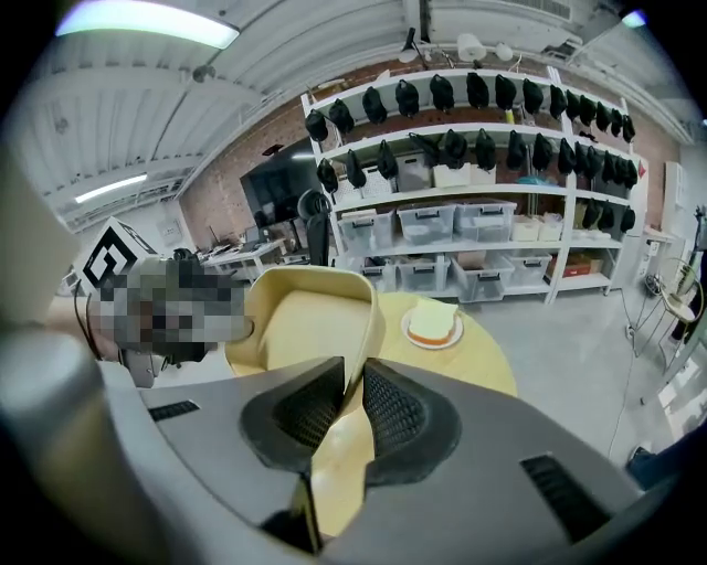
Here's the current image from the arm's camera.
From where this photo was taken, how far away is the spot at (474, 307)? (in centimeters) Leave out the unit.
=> 121.5
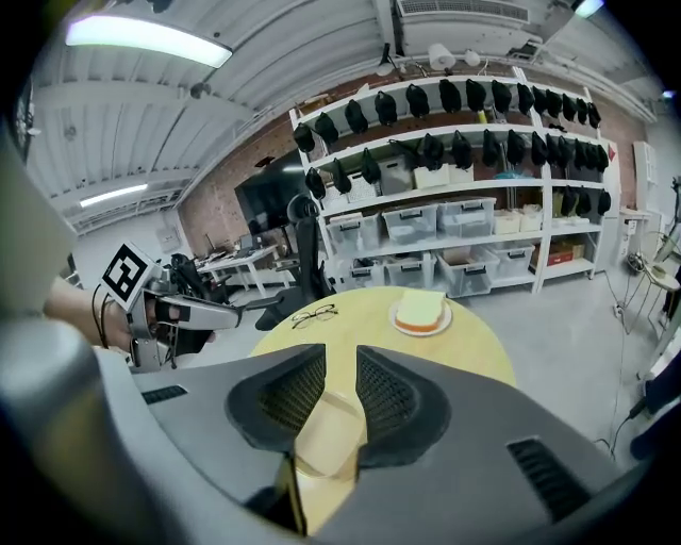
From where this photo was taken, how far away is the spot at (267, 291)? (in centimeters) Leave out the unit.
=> 275.5
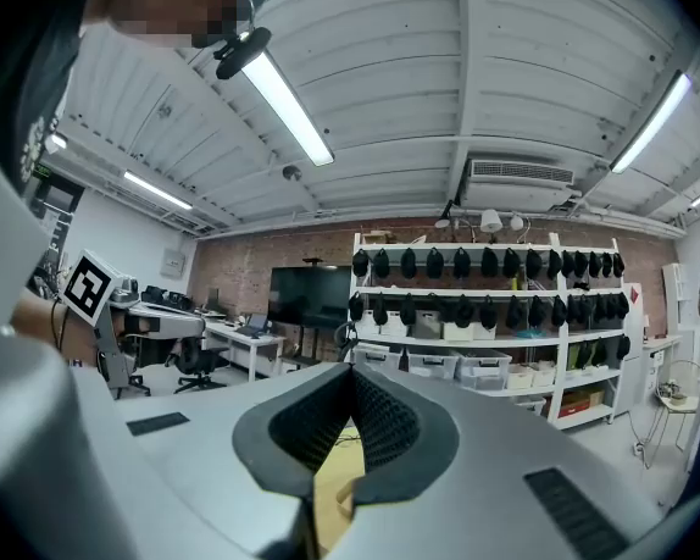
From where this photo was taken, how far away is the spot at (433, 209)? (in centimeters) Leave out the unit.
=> 218.2
